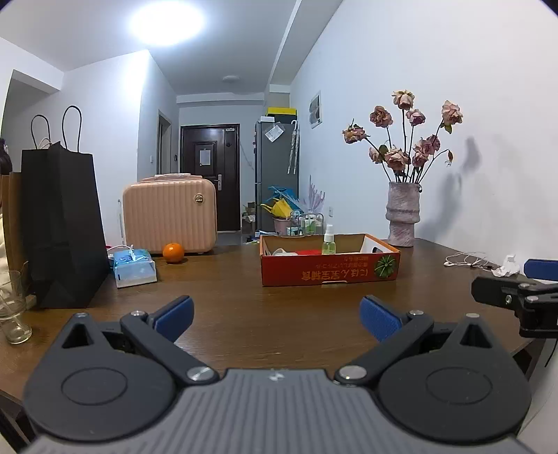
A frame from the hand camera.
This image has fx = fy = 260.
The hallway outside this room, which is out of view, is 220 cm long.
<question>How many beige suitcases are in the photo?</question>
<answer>There is one beige suitcase.</answer>
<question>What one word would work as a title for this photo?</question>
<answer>Tabletop</answer>
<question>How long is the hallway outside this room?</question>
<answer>The hallway is 220 cm long.</answer>
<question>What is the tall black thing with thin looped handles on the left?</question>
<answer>It is a black paper bag.</answer>
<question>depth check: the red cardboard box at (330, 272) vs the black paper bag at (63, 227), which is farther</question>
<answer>The red cardboard box.</answer>
